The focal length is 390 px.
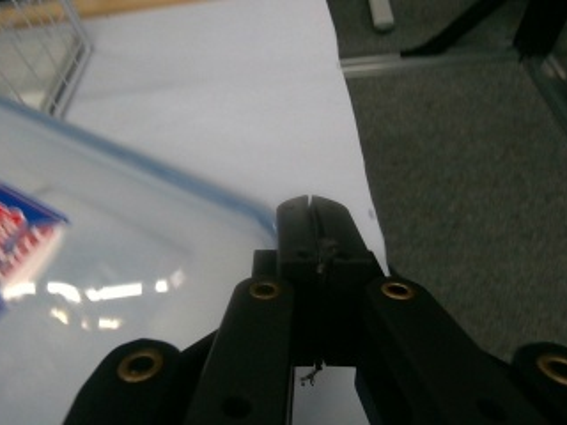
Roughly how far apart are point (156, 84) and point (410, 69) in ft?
3.756

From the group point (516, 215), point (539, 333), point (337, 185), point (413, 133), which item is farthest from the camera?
point (413, 133)

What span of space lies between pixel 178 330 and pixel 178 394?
0.115 metres

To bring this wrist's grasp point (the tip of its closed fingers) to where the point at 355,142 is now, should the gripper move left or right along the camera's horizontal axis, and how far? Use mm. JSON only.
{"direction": "right", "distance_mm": 38}

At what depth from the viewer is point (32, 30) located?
1.080ft

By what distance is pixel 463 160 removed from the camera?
40.32 inches

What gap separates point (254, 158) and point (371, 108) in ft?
3.325

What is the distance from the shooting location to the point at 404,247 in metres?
0.901

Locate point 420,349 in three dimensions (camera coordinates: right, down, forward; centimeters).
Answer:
(2.1, 2.1, 5.8)

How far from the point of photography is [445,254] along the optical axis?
87.9 centimetres

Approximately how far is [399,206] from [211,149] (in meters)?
0.794

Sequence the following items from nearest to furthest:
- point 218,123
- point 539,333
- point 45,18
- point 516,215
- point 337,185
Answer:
point 337,185, point 218,123, point 45,18, point 539,333, point 516,215

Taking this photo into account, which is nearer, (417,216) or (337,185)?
(337,185)

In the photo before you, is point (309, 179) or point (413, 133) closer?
point (309, 179)

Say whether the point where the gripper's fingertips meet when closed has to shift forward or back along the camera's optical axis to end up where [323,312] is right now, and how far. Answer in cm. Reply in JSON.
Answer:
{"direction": "back", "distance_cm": 3.1}

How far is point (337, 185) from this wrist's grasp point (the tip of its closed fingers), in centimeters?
11.0

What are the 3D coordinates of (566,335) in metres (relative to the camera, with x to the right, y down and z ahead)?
(0.547, 0.239, 0.760)

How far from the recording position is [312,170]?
0.738 ft

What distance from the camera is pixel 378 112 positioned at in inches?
45.58

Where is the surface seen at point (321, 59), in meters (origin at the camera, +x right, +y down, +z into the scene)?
(0.028, -0.113, 0.284)

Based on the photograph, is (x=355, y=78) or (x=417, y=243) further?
(x=355, y=78)

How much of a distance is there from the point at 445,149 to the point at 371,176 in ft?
0.722

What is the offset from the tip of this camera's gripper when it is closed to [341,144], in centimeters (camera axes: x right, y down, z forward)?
(3.0, -4.8, 12.2)

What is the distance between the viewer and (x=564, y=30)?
1.269m

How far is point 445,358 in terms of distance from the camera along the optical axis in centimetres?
5.7

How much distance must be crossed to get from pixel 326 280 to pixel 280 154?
162mm

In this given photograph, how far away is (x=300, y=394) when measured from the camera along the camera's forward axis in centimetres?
15.4
